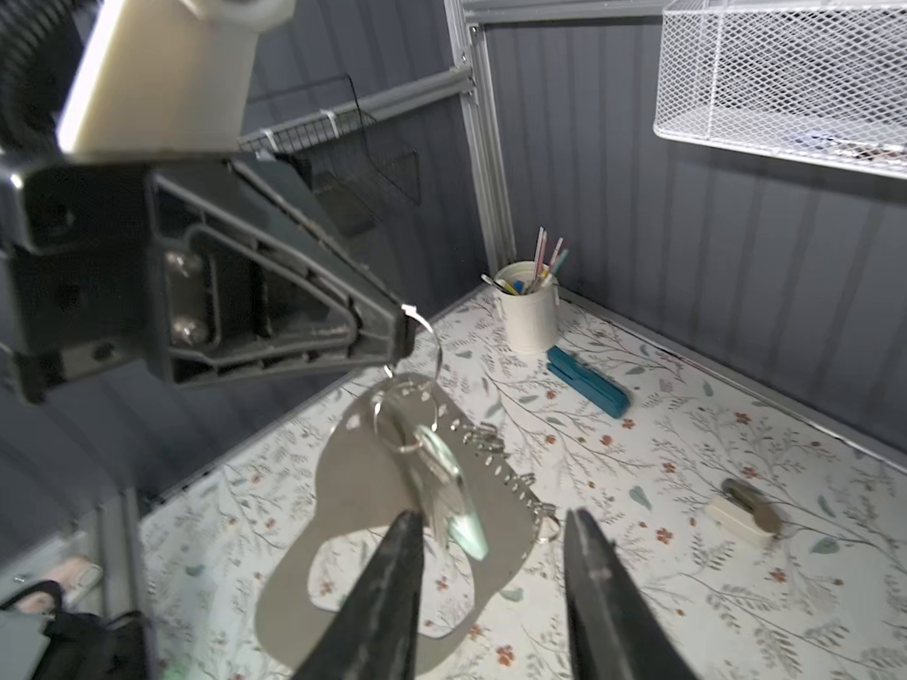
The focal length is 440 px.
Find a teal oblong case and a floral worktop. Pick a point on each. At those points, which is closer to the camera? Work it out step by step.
Teal oblong case: pixel (588, 382), depth ≈ 63.3 cm
Floral worktop: pixel (840, 578), depth ≈ 42.7 cm
Comparison: 42.7 < 63.3
Answer: floral worktop
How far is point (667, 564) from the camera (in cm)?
46.1
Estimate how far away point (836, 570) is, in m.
0.433
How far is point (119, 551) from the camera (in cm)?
57.3
